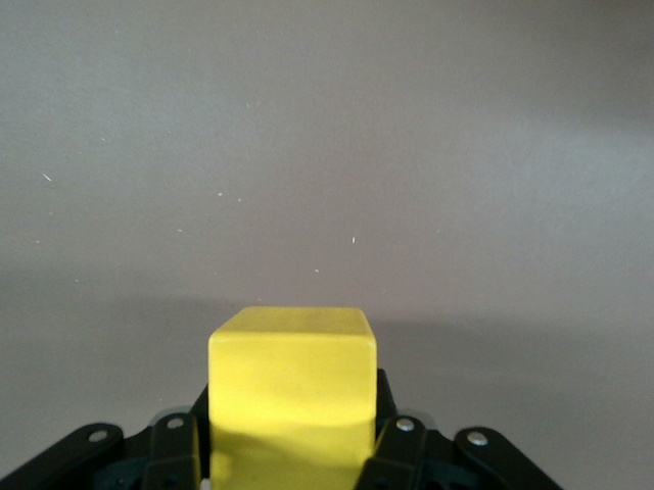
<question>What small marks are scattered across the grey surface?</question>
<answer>Small white specks</answer>
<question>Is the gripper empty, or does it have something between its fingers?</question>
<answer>Something is between its fingers</answer>
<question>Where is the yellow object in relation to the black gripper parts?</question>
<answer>Between the left and right parts</answer>
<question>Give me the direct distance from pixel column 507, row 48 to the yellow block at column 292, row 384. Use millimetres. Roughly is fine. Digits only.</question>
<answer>249</answer>
